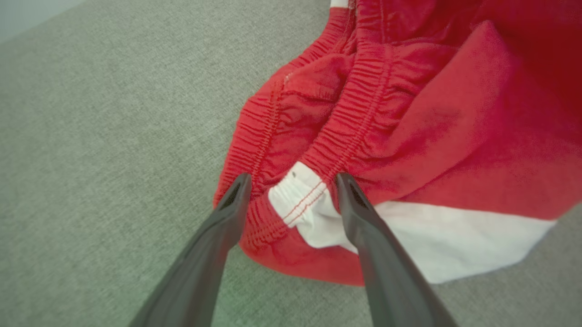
**Question:** From the camera, how far is the point at column 241, row 32? Use a full sentence.
**Answer:** The point at column 241, row 32 appears at a camera distance of 148 mm.

**Question:** how far away is the point at column 57, row 195 from the camera in this shot
Use a full sentence.
**Answer:** The point at column 57, row 195 lies at roughly 102 mm from the camera.

**Question:** The point at column 402, row 26 is it farther from camera than the point at column 143, row 263?
**Answer:** Yep.

**Question:** Estimate the distance from the camera to the point at column 80, row 68. Use a full sentence.
**Answer:** The depth at the point at column 80, row 68 is 131 mm.

**Question:** I'd like the distance from the camera to the point at column 267, row 75. Use a full sentence.
**Answer:** Measured from the camera, the point at column 267, row 75 is 133 mm away.

**Question:** i need the depth for the point at column 102, row 155
Use a full sentence.
**Answer:** The point at column 102, row 155 lies at roughly 110 mm from the camera.

**Question:** What distance is there between the point at column 402, row 26 and the point at column 102, row 155? Use a full sentence.
**Answer:** The distance separating the point at column 402, row 26 and the point at column 102, row 155 is roughly 176 mm.

